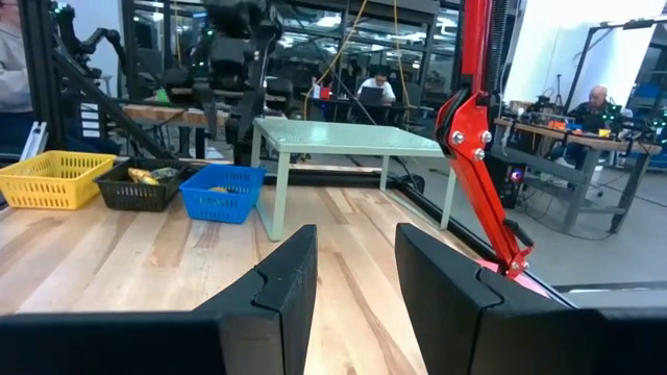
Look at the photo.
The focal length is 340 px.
In the depth comparison of the surface at x=641, y=52 and the surface at x=422, y=81, the closer one is the surface at x=641, y=52.
From where the picture was taken, the surface at x=632, y=189 is about 293 centimetres away.
In this image, the depth of the surface at x=463, y=177 is roughly 27 centimetres.
Between the surface at x=368, y=228 and the surface at x=463, y=177, the distance is 34 centimetres.
The camera is separated from the surface at x=522, y=168 by 327 centimetres.
